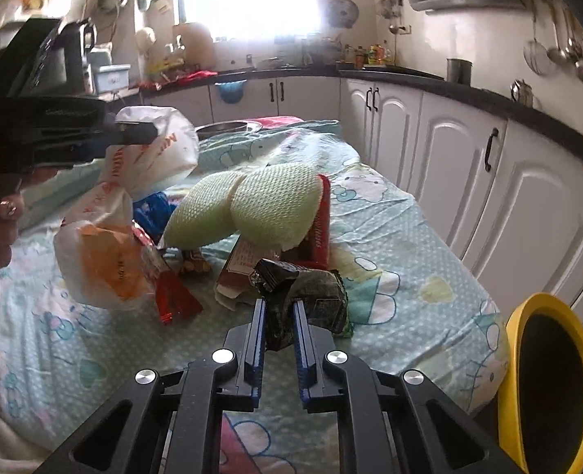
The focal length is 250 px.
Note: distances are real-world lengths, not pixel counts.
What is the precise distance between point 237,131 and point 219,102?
1.033 metres

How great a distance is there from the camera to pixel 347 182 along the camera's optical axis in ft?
1.048

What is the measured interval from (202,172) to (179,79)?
1291 mm

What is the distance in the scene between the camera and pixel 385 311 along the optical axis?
0.543 feet

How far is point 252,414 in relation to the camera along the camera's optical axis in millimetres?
110

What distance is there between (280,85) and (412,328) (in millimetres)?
1560

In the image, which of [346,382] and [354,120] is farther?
[354,120]

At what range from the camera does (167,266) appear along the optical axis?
163mm

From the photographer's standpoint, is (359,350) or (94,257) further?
(359,350)

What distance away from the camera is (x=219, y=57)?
157.7 cm

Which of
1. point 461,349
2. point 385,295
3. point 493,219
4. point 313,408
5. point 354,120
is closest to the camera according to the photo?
point 313,408

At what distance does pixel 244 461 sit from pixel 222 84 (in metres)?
1.541

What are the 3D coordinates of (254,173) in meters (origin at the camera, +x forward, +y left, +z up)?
(0.195, 0.029, 0.051)

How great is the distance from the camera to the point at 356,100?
4.138 feet

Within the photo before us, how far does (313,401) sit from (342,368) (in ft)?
0.047

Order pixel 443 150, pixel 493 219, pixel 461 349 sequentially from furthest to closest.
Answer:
pixel 443 150 → pixel 493 219 → pixel 461 349

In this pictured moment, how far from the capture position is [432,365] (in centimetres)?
12.5

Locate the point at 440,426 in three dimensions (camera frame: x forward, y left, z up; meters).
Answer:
(0.046, -0.044, -0.053)

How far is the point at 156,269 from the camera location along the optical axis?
0.514 ft

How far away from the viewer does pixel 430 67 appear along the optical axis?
3.834 ft

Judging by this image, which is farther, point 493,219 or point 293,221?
point 493,219

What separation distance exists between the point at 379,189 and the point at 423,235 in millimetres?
92

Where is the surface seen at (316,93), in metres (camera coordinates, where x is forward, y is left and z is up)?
(1.402, -0.167, 0.914)
